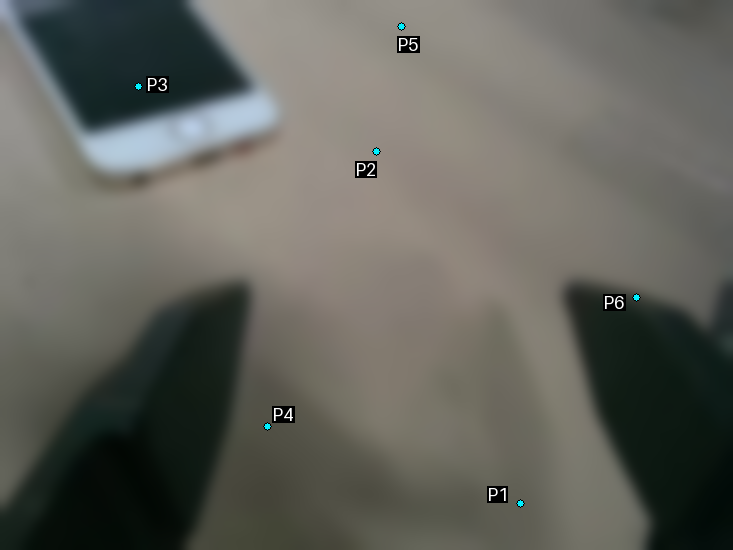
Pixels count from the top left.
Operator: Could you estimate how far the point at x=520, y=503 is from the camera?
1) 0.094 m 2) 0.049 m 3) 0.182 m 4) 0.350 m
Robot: 1)
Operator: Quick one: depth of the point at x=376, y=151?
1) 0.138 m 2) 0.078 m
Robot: 1)
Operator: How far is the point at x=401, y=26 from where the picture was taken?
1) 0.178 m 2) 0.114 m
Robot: 1)
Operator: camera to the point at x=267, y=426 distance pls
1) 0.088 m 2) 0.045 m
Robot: 1)
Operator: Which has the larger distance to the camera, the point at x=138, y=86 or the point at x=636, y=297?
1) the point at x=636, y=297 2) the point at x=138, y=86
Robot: 2)
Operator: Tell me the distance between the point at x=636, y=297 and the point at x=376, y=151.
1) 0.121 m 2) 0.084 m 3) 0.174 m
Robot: 2)
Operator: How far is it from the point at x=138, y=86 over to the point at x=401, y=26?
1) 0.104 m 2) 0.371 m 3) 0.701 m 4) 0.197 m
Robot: 1)
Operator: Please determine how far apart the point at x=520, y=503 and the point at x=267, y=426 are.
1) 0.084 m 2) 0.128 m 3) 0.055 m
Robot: 3)
